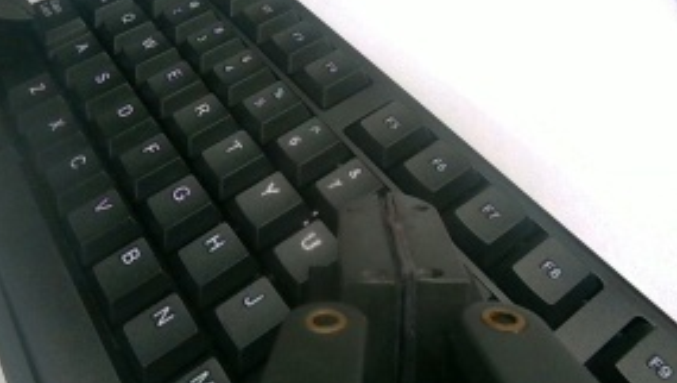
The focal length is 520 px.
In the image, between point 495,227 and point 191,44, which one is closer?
point 495,227

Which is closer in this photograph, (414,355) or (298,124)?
(414,355)

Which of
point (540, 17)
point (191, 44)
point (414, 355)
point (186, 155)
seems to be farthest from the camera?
point (540, 17)

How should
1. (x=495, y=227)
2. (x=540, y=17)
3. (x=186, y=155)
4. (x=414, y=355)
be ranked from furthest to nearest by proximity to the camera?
(x=540, y=17)
(x=186, y=155)
(x=495, y=227)
(x=414, y=355)

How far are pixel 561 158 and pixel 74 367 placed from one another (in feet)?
0.484

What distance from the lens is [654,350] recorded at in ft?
0.346

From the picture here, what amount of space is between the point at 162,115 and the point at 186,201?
0.037 m

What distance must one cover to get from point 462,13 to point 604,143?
0.077 m

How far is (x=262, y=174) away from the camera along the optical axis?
5.57 inches

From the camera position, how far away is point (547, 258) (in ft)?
0.390

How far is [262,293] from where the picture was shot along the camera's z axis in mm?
118

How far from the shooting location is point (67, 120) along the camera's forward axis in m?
0.155

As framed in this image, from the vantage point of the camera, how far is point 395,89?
15.6 centimetres

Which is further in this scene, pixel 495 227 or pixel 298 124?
pixel 298 124

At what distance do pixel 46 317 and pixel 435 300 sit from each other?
0.313 ft

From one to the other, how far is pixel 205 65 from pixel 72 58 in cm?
4.6

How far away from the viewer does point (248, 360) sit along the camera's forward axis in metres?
0.112

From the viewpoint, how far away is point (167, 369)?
0.111 metres

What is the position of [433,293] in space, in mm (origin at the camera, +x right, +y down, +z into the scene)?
(14, 15, 77)

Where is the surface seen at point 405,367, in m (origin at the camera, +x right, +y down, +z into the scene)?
(0.010, 0.027, 0.079)

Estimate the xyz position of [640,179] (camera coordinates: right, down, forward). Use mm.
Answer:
(92, -4, 158)

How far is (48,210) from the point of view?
0.459 feet

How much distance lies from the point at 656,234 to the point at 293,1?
5.44 inches
